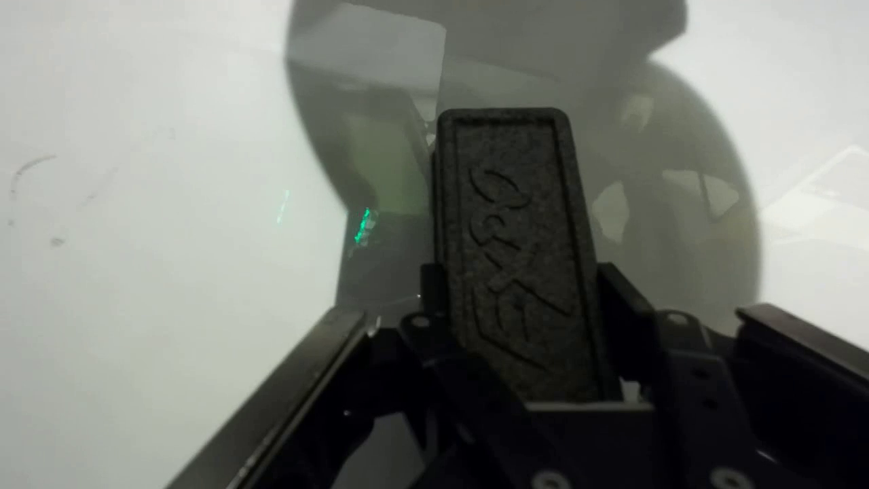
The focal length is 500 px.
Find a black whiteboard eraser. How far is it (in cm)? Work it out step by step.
Pixel: (515, 231)
Endpoints: (445, 271), (592, 243)
Size in the image = sqrt((592 - 445)**2 + (271 - 243)**2) = 150 px
Actual size ~ 4.7 cm
Depth = focal length * actual size / size in the image = 500 * 4.7 / 150 = 15.7 cm
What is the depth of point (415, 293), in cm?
18.8
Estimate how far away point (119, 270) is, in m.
0.180
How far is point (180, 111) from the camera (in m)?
0.208
